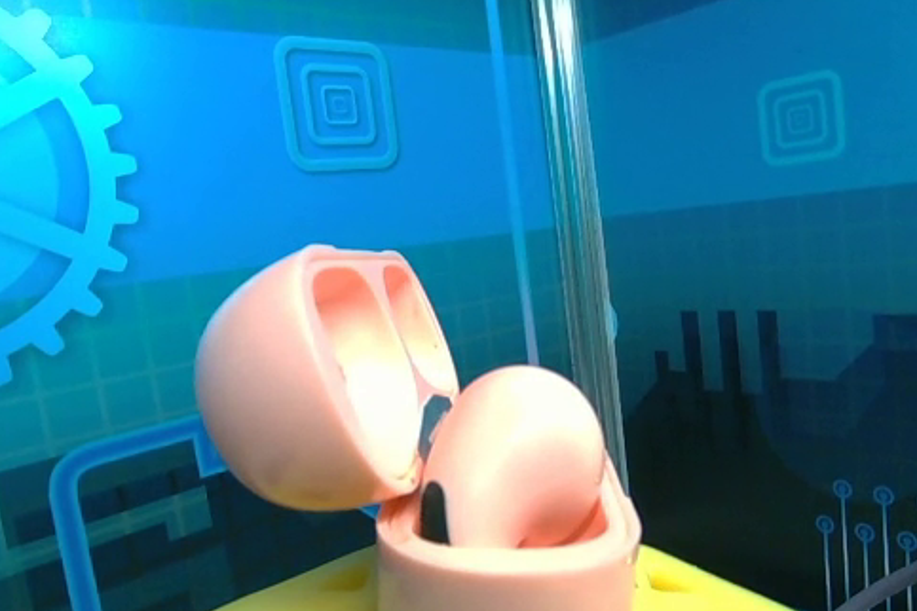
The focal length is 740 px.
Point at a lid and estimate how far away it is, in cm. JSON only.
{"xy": [363, 357], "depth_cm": 8.0}
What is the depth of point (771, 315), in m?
0.71
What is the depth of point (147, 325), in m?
0.55
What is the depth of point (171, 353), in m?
0.56
